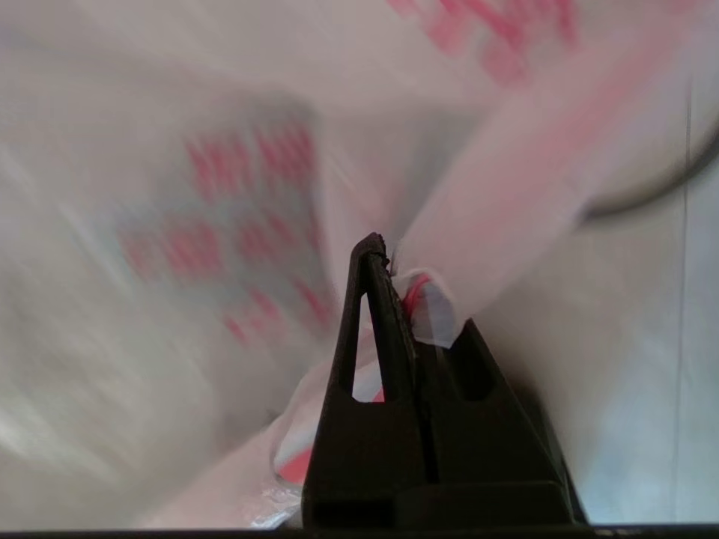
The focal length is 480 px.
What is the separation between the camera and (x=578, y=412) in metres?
0.67

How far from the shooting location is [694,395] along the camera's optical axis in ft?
2.06

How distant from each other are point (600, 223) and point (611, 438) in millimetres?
341

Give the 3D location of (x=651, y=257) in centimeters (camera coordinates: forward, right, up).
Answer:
(52.9, 32.6, 1.3)

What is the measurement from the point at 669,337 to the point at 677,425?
157 millimetres

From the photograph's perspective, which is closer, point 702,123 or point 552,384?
point 702,123

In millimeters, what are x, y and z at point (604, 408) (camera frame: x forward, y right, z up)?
(660, 342, -194)

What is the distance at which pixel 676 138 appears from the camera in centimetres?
45.9

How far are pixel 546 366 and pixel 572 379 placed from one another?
4.5 cm

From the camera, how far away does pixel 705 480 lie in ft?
2.20

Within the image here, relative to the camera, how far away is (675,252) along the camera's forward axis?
20.52 inches

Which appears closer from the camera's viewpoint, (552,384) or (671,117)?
(671,117)

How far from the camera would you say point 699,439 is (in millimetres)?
651

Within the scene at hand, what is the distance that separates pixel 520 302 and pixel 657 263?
155mm

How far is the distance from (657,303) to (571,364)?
13.2cm

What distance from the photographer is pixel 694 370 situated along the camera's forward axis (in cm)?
60.5

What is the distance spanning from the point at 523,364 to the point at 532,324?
6.6 cm

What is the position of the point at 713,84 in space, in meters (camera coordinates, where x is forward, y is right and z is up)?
(0.421, 0.318, 0.166)

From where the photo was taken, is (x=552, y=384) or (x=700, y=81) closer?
(x=700, y=81)

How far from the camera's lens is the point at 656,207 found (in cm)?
49.9

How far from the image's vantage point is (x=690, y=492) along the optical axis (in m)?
0.68
